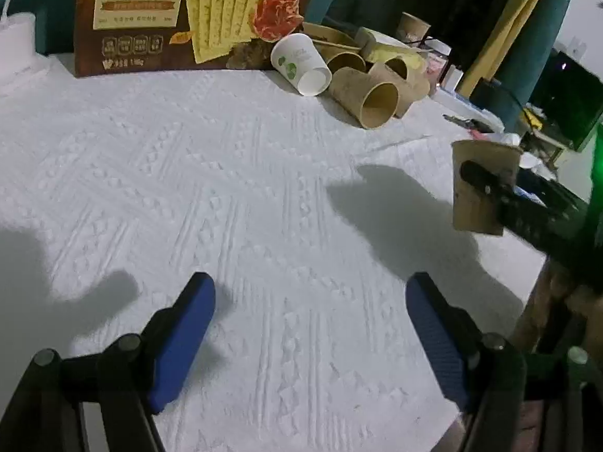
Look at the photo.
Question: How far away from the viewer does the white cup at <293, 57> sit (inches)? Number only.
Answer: 17.0

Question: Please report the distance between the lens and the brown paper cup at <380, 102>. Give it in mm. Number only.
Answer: 445

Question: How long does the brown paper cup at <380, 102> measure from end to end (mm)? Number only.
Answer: 101

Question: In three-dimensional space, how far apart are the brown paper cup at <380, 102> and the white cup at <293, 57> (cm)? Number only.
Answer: 14.1

